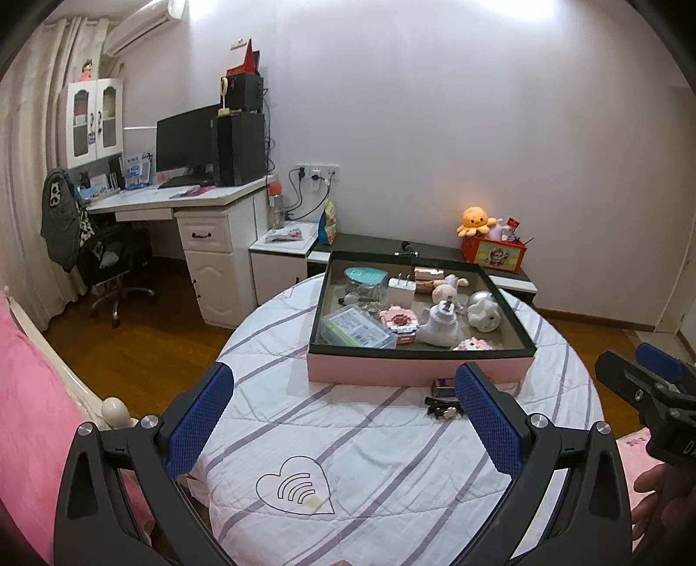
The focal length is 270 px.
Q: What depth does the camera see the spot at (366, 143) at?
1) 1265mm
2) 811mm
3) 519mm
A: 1) 1265mm
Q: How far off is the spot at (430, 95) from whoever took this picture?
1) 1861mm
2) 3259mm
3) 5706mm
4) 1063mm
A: 4) 1063mm
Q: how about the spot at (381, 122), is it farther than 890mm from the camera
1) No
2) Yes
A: 2) Yes
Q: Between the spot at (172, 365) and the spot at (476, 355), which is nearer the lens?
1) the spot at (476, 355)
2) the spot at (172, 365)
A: 1) the spot at (476, 355)
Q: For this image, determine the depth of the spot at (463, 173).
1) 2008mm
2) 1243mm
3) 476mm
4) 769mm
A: 2) 1243mm
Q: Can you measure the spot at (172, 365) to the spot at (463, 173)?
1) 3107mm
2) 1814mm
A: 2) 1814mm
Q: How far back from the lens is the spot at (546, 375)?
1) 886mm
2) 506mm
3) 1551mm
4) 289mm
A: 4) 289mm
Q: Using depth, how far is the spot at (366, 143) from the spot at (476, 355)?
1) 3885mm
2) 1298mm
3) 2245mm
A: 2) 1298mm
